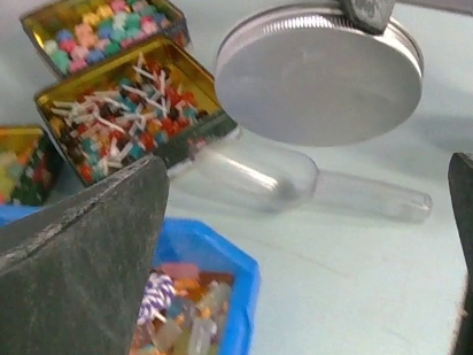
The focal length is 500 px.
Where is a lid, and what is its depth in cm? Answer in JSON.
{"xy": [319, 80], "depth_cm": 18.5}
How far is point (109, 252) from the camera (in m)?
0.108
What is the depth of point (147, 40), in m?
0.622
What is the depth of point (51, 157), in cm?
52.1
